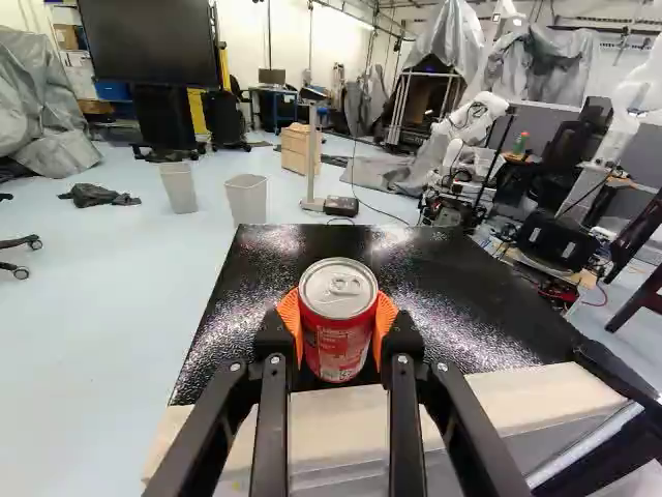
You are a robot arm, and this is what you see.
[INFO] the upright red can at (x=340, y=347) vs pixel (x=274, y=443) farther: the upright red can at (x=340, y=347)
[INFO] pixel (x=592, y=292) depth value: 1.801 m
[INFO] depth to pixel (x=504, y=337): 0.298 m
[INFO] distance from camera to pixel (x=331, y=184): 3.337 m
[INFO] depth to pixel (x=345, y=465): 0.186 m
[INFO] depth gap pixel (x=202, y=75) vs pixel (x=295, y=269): 2.575 m
